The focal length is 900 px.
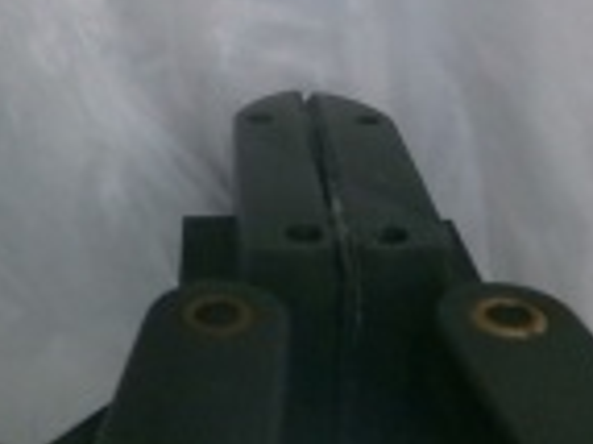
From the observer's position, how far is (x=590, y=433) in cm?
6.1

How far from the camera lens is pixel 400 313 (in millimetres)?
80

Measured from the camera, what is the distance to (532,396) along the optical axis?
0.212 ft

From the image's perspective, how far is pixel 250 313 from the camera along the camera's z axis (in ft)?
0.23

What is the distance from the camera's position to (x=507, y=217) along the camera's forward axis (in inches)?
5.84

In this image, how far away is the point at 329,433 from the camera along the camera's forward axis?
0.08 m

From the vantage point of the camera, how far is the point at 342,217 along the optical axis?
0.08m

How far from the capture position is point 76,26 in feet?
0.39

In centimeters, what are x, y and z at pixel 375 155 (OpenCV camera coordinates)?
(0.8, -0.7, 9.4)

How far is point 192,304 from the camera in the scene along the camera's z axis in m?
0.07

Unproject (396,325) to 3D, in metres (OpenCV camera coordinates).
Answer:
(0.008, 0.009, 0.080)

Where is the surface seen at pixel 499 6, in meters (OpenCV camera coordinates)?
(0.033, -0.035, 0.147)
